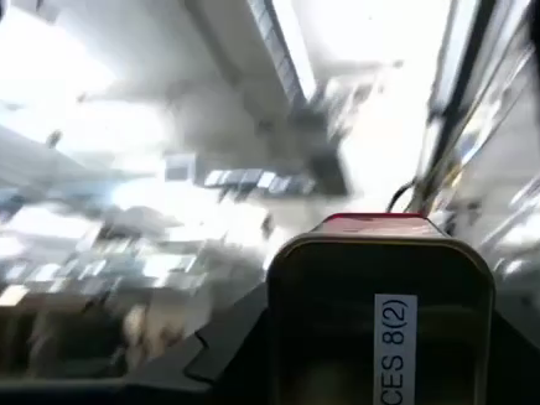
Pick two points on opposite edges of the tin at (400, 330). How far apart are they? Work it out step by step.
Real size ≈ 4.5 cm
Edge pixels: (270, 330), (488, 330)
Apparent size = 488 − 270 = 218 px
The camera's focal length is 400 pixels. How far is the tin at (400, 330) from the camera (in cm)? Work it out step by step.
Depth = focal length × real size / apparent size = 400 × 4.5 / 218 = 8.3 cm
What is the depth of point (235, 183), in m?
4.362
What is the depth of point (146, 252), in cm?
441.5
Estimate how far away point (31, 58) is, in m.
2.704
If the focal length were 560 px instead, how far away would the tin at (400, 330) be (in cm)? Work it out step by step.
Depth = focal length × real size / apparent size = 560 × 4.5 / 218 = 11.6 cm
